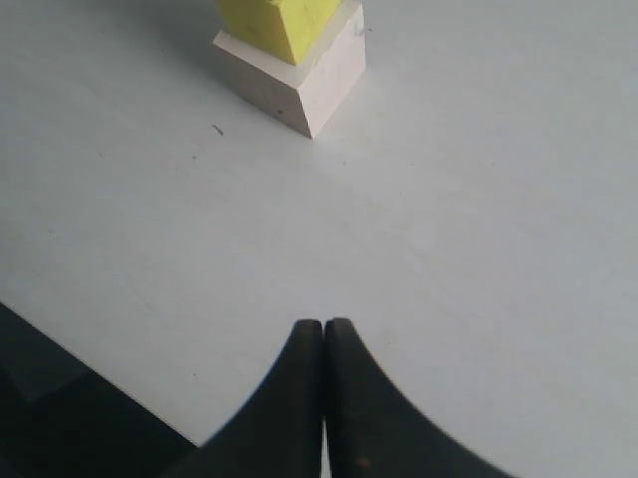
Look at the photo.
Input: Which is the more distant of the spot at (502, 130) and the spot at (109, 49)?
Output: The spot at (109, 49).
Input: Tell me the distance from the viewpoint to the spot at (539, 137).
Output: 38.8 centimeters.
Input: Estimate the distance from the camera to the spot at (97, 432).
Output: 42.3 centimeters.
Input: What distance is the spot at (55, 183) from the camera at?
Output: 43.3 centimeters.
